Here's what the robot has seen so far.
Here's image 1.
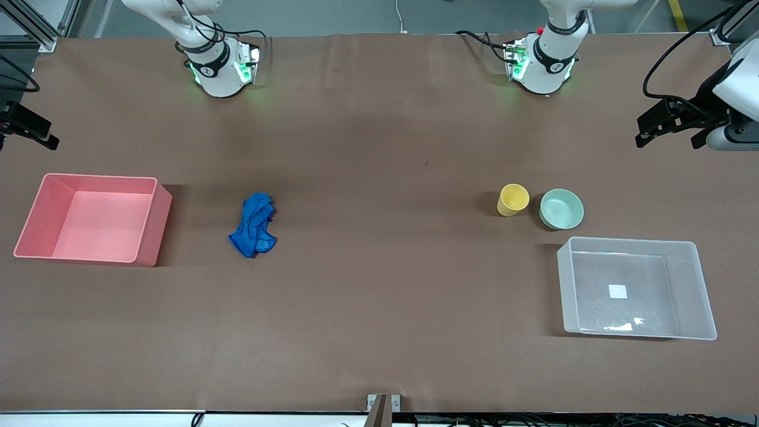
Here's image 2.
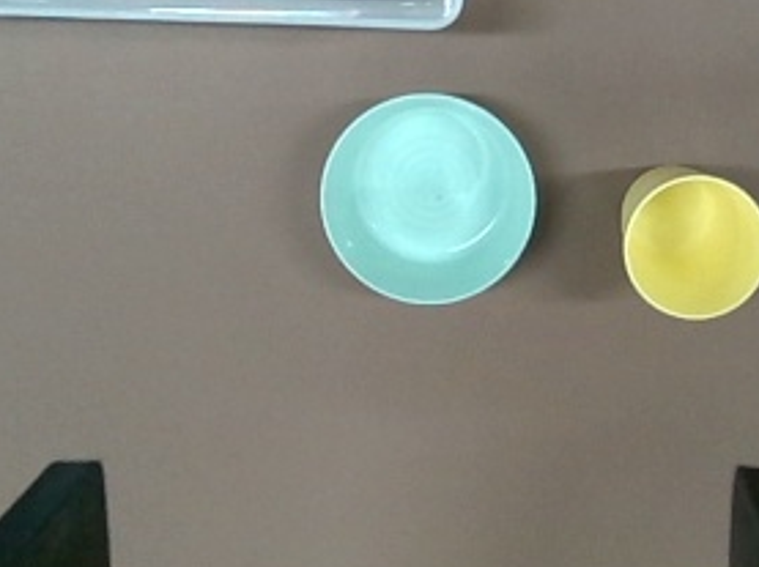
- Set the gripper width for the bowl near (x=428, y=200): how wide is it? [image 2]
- 126 mm.
